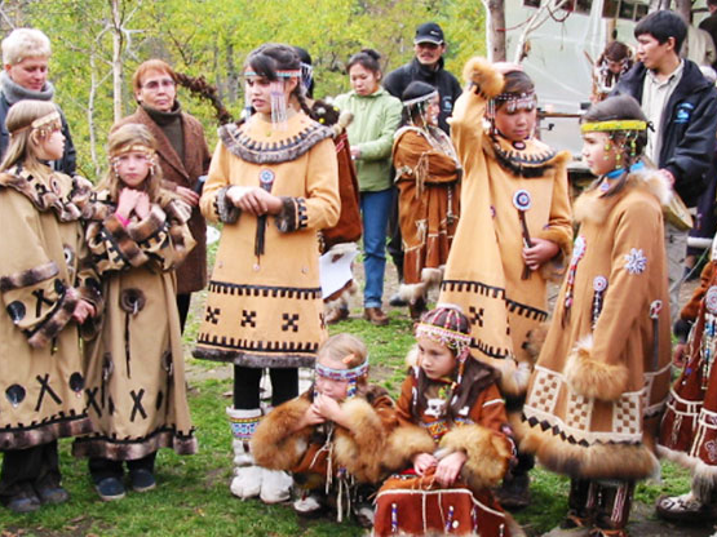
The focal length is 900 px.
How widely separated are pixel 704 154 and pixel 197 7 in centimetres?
1368

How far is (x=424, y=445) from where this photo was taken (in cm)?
357

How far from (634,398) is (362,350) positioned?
1.15 meters

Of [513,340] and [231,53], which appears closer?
[513,340]

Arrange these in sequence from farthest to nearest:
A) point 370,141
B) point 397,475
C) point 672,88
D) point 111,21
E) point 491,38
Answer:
point 111,21, point 491,38, point 370,141, point 672,88, point 397,475

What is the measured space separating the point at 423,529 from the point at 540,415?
2.15 feet

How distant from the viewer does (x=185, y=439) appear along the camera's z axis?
425cm

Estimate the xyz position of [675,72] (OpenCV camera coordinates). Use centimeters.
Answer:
(165, -102, 473)

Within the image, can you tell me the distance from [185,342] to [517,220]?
4.19 metres

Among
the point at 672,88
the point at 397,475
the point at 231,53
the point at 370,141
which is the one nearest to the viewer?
the point at 397,475

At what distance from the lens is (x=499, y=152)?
13.2ft

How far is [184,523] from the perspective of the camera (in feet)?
13.0

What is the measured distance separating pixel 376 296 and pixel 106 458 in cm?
379

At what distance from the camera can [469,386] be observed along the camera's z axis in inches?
144

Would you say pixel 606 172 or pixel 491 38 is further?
pixel 491 38

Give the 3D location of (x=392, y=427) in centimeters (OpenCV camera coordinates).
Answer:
(14, 66, 372)

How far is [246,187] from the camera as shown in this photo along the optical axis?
162 inches

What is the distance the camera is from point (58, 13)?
14.9 m

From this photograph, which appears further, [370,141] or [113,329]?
[370,141]

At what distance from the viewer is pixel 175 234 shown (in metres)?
4.17

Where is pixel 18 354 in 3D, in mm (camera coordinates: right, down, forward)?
(-1483, 375, 3880)

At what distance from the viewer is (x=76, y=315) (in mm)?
3930

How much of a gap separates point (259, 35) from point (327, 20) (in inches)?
63.6
